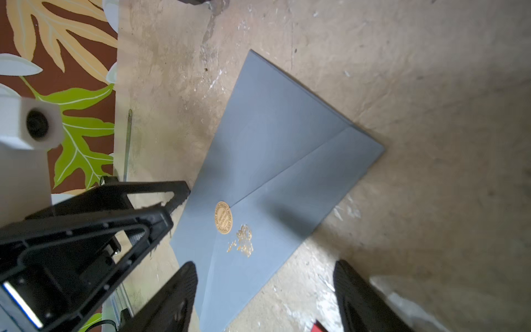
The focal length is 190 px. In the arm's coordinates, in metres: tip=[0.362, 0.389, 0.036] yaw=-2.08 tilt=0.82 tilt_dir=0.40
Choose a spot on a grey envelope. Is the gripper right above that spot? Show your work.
Grey envelope: at (290, 156)
Spot straight below the gripper: (292, 254)
Offset right in the picture ~ 0.000 m
Offset up in the picture ~ 0.056 m
Picture right, in the arm's axes = (cos(yaw), sin(yaw)) = (cos(-2.08), sin(-2.08)) = (-0.487, -0.873)
Picture up, in the arm's axes = (-sin(yaw), cos(yaw)) = (0.873, -0.487)
Move = offset right * picture right + offset up * picture up = 0.000 * (-0.487, -0.873) + 0.056 * (0.873, -0.487) = (0.049, -0.027) m
New position = tip + move = (0.362, 0.389) + (0.049, -0.027) = (0.411, 0.362) m
Length of the move = sqrt(0.049**2 + (-0.027)**2) = 0.056 m
Lined up (within 0.02 m)? 0.056 >= 0.02, so no
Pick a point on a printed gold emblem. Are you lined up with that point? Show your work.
Printed gold emblem: at (224, 215)
Spot straight below the gripper: (292, 254)
Offset right in the picture ~ -0.067 m
Offset up in the picture ~ 0.011 m
Picture right, in the arm's axes = (cos(yaw), sin(yaw)) = (cos(-2.08), sin(-2.08)) = (-0.487, -0.873)
Picture up, in the arm's axes = (-sin(yaw), cos(yaw)) = (0.873, -0.487)
Move = offset right * picture right + offset up * picture up = -0.067 * (-0.487, -0.873) + 0.011 * (0.873, -0.487) = (0.042, 0.053) m
New position = tip + move = (0.362, 0.389) + (0.042, 0.053) = (0.404, 0.442) m
Length of the move = sqrt(0.042**2 + 0.053**2) = 0.068 m
Lined up (within 0.02 m)? 0.068 >= 0.02, so no
